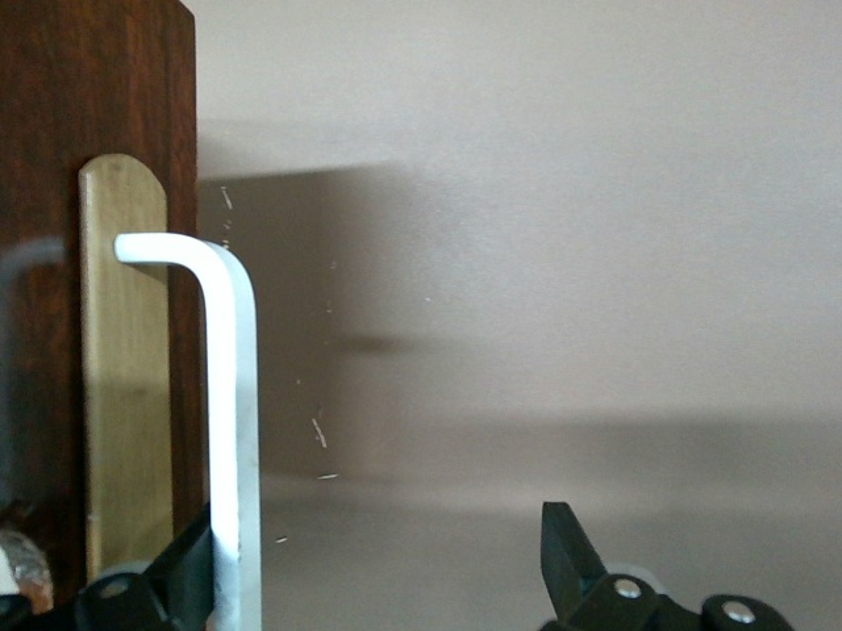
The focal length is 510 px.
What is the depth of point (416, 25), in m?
0.263
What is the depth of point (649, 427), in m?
0.247
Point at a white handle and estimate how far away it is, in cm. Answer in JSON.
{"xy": [220, 272], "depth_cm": 12.6}
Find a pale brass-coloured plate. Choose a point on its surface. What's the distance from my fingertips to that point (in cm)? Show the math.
Where the fingertips would meet: at (393, 513), depth: about 16.4 cm
Pale brass-coloured plate: at (124, 200), depth: about 14.0 cm
Ahead = object depth - fingertip depth = 14.0 - 16.4 = -2.4 cm
Right of the fingertips: about -7.3 cm
Down from the fingertips: about -9.6 cm
Straight-line distance = sqrt(ahead^2 + right^2 + down^2) = sqrt((-2.4)^2 + (-7.3)^2 + (-9.6)^2) = 12.3 cm
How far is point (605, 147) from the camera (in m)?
0.247
